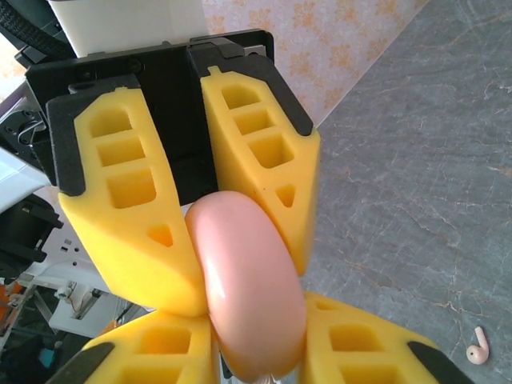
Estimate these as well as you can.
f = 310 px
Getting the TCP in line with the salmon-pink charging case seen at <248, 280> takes 0.3 centimetres left and 2.8 centimetres up.
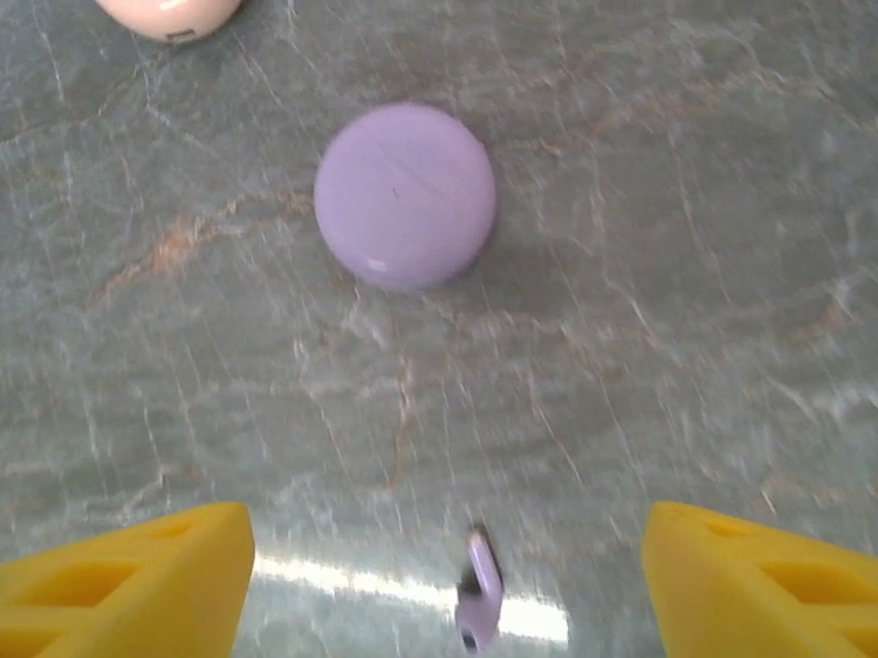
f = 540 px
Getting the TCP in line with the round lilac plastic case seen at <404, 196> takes 1.1 centimetres left and 4.2 centimetres up.
